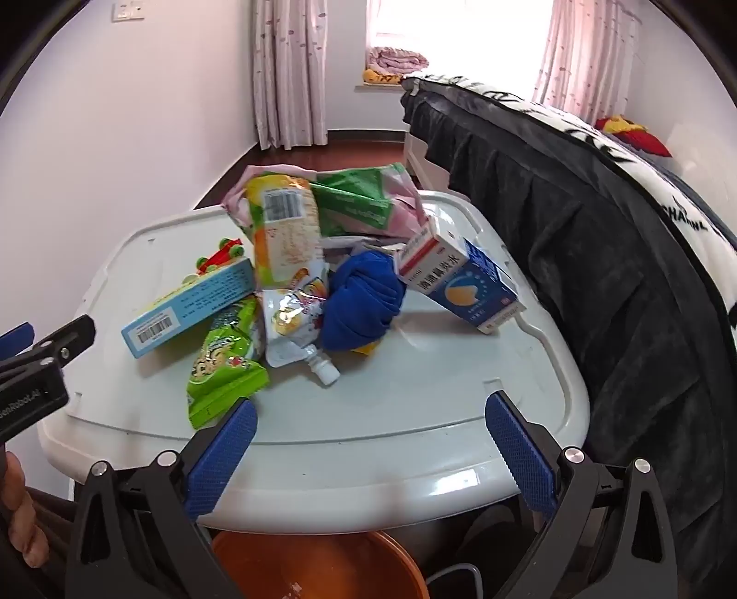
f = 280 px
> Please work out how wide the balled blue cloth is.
A gripper closing on the balled blue cloth needs an opening of about 5.1 cm.
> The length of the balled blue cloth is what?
The maximum extent of the balled blue cloth is roughly 7.3 cm.
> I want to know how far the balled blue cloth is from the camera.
From the lens, the balled blue cloth is about 18.7 cm away.
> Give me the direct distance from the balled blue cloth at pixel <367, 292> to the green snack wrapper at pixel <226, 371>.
Between the balled blue cloth at pixel <367, 292> and the green snack wrapper at pixel <226, 371>, the distance is 11.0 cm.
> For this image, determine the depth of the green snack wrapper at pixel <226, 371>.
The camera depth at the green snack wrapper at pixel <226, 371> is 17.0 cm.
